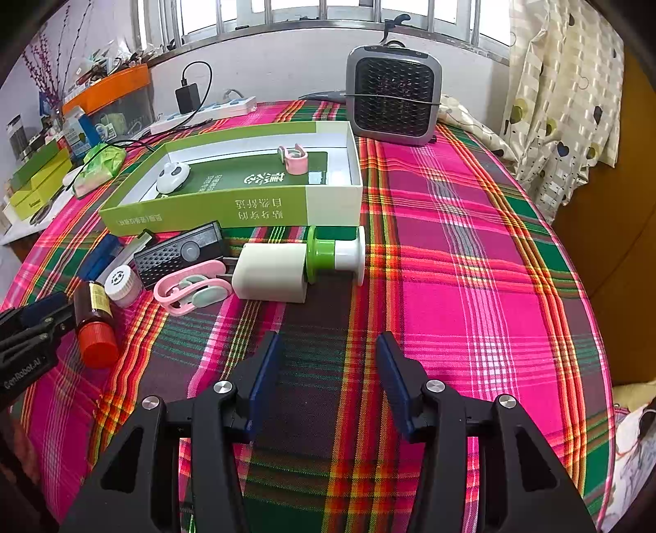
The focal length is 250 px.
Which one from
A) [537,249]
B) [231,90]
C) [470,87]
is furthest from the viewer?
[470,87]

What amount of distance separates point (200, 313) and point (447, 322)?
145mm

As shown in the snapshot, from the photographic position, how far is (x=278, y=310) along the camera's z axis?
14.0 centimetres

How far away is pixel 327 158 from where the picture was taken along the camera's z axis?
250mm

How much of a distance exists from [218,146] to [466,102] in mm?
673

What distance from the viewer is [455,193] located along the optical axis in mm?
216

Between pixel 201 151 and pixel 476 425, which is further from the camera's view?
pixel 201 151

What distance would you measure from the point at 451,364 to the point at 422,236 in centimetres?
9.6

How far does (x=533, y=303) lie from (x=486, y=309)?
4.8 cm

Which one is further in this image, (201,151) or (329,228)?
(201,151)

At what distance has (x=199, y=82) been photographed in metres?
0.494

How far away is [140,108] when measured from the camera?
460 millimetres

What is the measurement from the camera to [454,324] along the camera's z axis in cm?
13.0

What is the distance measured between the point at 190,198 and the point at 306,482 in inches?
7.33

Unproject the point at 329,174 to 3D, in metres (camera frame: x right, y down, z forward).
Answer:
(0.003, -0.096, 0.227)

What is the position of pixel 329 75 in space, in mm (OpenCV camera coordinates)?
(9, -518, 502)

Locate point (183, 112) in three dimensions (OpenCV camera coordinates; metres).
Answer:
(-0.315, -0.360, 0.407)

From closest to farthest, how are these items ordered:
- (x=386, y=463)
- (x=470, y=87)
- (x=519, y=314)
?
1. (x=386, y=463)
2. (x=519, y=314)
3. (x=470, y=87)

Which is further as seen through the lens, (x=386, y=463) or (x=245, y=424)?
(x=386, y=463)

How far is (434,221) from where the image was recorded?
187mm

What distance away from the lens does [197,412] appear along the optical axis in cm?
6.1

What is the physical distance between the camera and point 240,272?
13.1 cm
